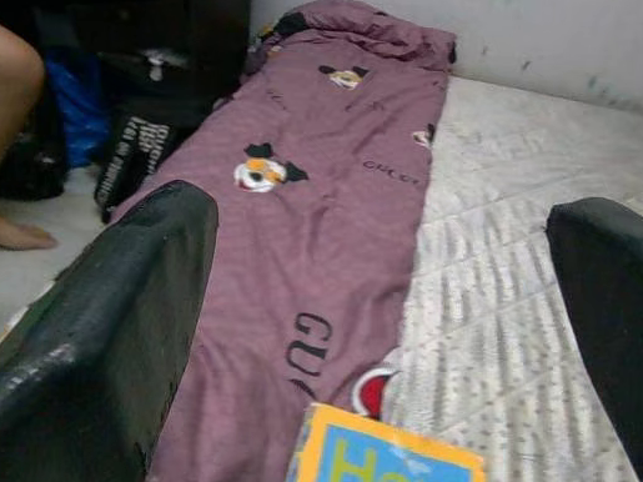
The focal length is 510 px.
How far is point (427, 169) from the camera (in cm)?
90.3
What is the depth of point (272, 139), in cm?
90.9
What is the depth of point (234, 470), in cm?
38.3
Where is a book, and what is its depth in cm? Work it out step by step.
Position in the image: (381, 461)
Edges: (296, 448), (461, 448)
Span in the image = 461 - 296 = 165 px
Real span: about 15.0 cm
Depth = focal length * real span / span in the image = 510 * 15.0 / 165 = 46.4 cm
